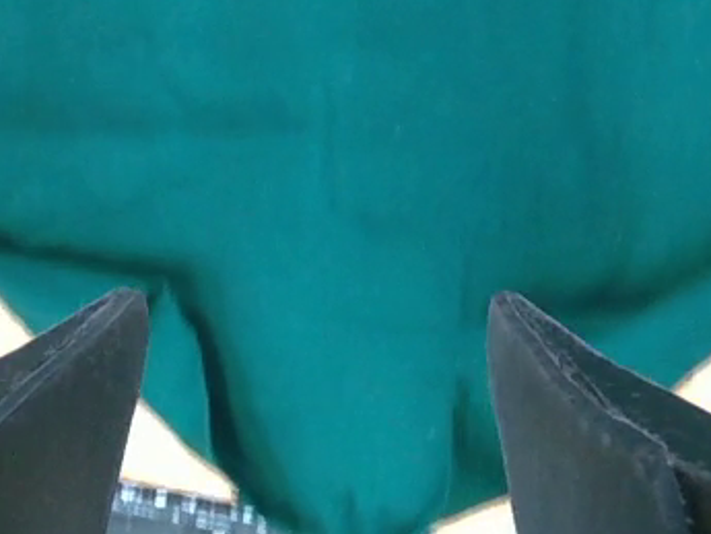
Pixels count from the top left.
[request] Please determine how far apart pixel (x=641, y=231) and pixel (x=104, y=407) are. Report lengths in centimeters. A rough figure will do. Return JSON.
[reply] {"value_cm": 29}
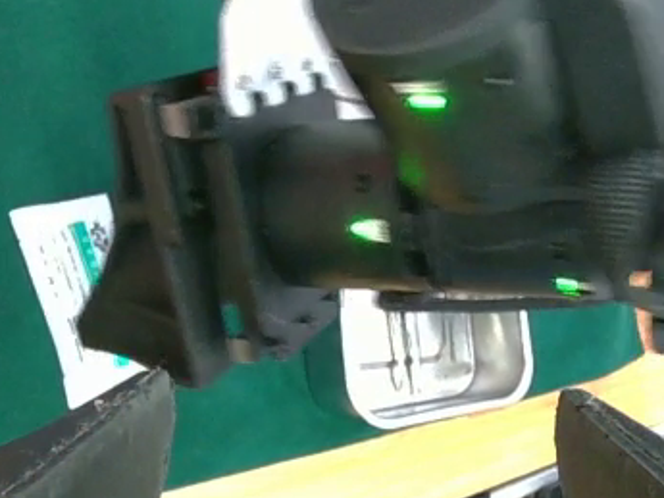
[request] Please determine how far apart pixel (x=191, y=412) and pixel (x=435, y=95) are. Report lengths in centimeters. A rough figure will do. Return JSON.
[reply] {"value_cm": 27}
